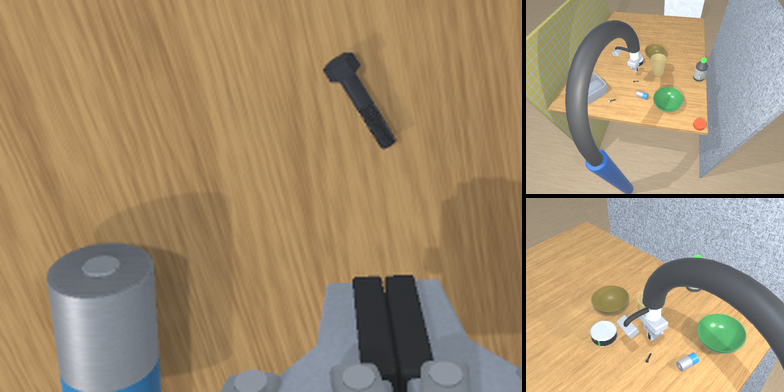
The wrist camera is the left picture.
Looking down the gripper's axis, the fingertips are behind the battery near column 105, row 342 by 7 cm.
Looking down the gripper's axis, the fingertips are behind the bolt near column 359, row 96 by 9 cm.
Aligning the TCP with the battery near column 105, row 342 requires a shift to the left.
